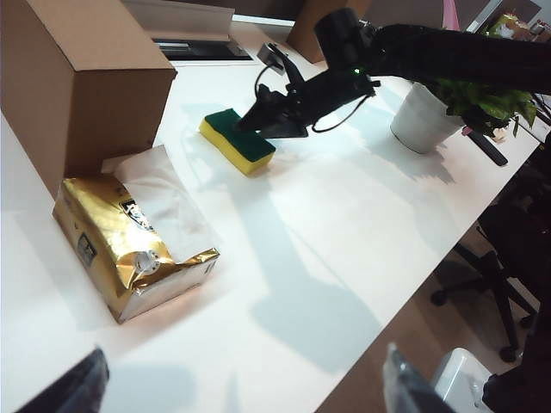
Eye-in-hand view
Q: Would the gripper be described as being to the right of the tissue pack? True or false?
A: True.
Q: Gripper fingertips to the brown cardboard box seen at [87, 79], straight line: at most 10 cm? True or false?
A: False.
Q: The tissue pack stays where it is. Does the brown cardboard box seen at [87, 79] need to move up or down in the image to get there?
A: down
